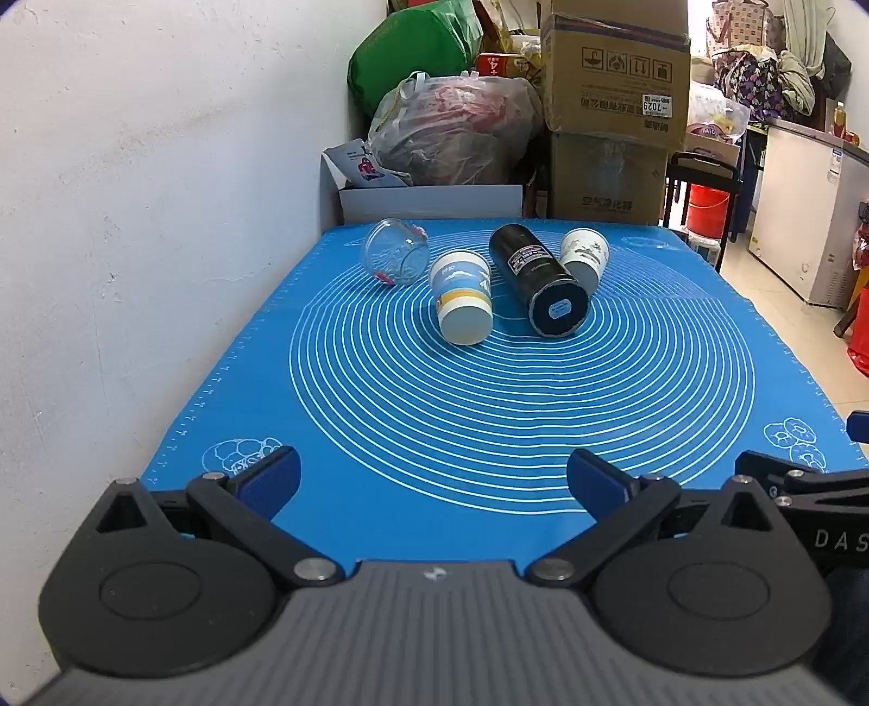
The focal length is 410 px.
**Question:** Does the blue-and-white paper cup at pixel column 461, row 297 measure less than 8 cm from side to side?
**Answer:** yes

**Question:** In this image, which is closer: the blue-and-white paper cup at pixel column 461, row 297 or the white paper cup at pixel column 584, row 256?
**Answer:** Comparing how far the blue-and-white paper cup at pixel column 461, row 297 and the white paper cup at pixel column 584, row 256 are from the camera, the nearer is the blue-and-white paper cup.

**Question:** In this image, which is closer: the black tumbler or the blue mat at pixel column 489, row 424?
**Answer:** Checking the black tumbler against the blue mat, the one with less depth is the blue mat.

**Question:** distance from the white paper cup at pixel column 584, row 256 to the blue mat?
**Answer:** The distance of the white paper cup at pixel column 584, row 256 from the blue mat is about 25.7 cm.

